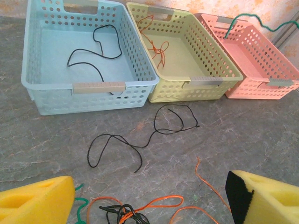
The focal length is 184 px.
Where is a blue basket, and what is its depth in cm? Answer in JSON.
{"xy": [93, 98], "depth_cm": 30.7}
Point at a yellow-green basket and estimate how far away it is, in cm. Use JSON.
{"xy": [205, 88], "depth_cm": 39.6}
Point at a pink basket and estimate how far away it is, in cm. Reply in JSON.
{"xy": [261, 88], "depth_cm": 45.9}
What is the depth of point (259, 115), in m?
0.468
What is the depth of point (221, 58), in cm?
45.2
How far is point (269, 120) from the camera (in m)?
0.466
